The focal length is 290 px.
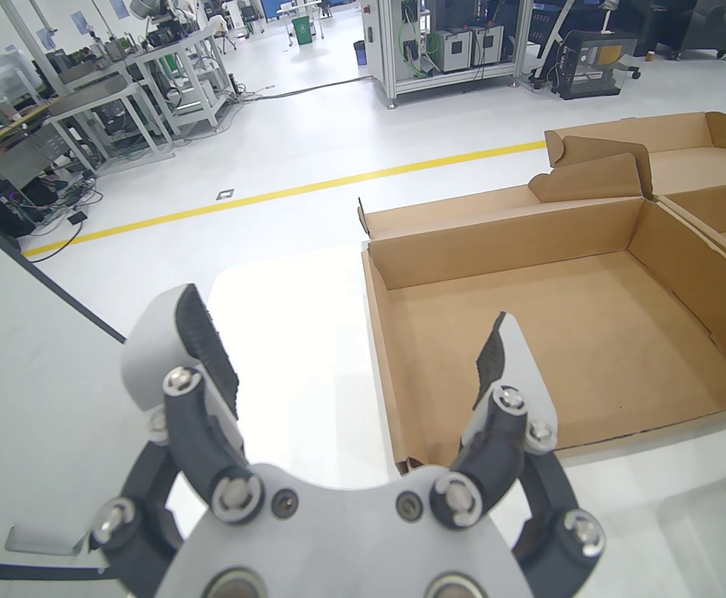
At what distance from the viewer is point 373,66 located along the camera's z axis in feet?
8.912

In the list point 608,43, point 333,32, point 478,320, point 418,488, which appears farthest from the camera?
point 333,32

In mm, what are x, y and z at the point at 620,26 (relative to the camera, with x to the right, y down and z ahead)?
(2096, -2208, 2169)

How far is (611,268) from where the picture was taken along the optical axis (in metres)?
0.337

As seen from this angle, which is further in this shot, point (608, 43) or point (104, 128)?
point (104, 128)

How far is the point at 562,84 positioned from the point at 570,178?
281.9 centimetres

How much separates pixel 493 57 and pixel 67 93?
420.6 centimetres

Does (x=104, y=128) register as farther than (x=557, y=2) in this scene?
Yes

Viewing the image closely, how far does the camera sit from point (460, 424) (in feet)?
0.816

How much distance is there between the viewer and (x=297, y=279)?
1.340 ft

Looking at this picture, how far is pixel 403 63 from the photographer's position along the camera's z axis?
2.512 m

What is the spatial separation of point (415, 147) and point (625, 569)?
2.340 meters

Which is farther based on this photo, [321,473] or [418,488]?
[321,473]

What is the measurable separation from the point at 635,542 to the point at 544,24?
138.82 inches

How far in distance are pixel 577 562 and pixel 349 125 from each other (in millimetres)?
2984

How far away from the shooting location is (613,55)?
7.146ft

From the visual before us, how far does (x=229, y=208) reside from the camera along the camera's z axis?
77.56 inches

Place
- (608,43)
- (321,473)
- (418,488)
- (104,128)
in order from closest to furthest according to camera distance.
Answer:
(418,488)
(321,473)
(608,43)
(104,128)

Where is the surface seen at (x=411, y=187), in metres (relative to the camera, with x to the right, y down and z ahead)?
(0.296, -0.680, 1.799)

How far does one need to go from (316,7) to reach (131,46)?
130.48 inches

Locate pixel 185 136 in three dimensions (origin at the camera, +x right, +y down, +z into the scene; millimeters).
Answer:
(-1976, -1826, 3088)

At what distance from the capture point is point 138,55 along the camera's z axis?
8.149ft

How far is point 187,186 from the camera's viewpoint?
2.314m
